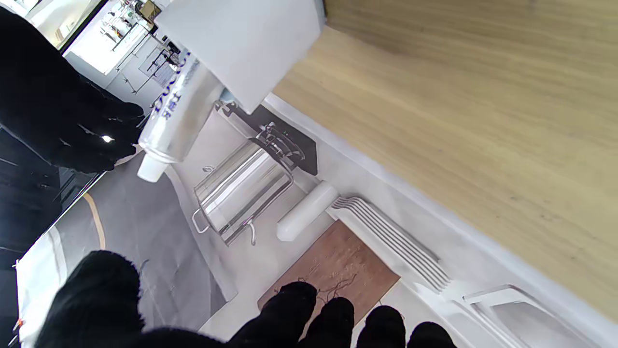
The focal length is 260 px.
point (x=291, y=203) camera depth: 63.2 cm
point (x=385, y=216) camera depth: 50.3 cm
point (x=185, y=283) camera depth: 65.5 cm
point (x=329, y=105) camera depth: 45.6 cm
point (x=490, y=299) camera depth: 39.2 cm
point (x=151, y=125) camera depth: 19.1 cm
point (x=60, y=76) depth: 26.1 cm
